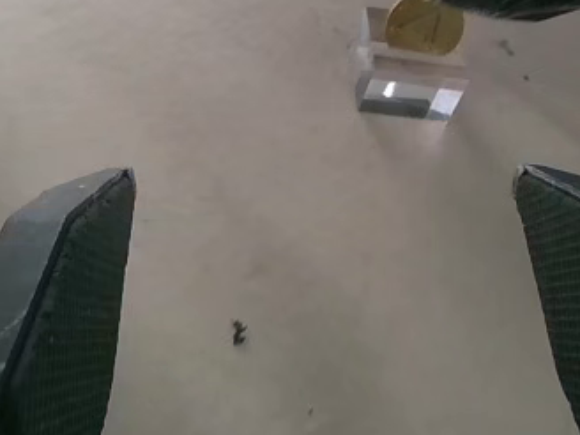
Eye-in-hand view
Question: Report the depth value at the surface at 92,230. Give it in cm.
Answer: Maybe 8.0 centimeters.

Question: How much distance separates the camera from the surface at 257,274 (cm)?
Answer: Somewhere near 17.2 centimeters.

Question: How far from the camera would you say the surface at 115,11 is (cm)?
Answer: That's 21.9 centimeters.

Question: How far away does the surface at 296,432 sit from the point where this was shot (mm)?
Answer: 151 millimeters.

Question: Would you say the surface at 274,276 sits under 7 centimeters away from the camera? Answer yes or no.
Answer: No.

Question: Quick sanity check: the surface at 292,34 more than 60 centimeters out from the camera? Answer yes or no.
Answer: No.

